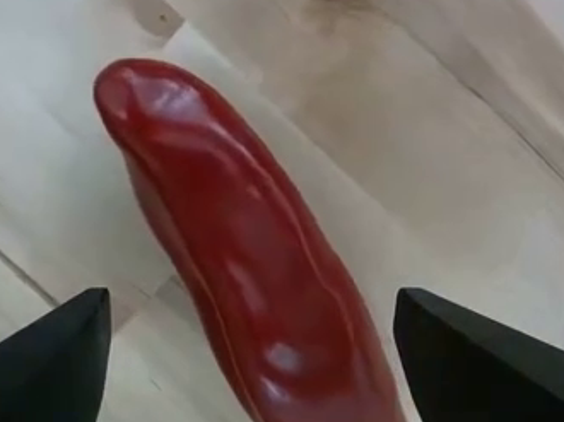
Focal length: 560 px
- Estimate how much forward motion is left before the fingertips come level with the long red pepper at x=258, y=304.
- Approx. 12mm.
